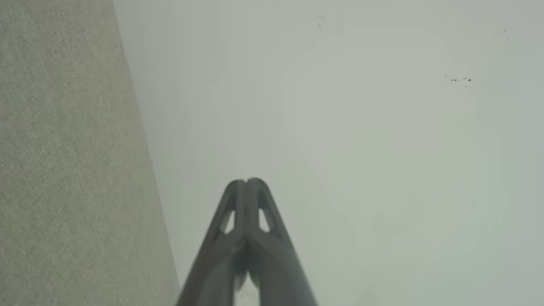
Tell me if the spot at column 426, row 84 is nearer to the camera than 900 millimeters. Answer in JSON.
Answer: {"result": true}
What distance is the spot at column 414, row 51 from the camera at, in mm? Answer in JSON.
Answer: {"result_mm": 545}
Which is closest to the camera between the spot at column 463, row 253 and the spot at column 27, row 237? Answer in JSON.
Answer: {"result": "spot at column 27, row 237"}
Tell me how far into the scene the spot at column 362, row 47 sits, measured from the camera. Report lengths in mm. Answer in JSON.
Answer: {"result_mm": 541}
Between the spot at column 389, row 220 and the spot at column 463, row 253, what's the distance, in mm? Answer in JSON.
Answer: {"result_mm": 216}
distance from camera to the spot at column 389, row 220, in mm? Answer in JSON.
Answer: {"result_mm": 727}
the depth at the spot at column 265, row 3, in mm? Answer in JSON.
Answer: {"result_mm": 505}
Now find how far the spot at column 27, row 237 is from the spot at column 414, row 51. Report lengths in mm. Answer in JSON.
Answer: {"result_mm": 562}
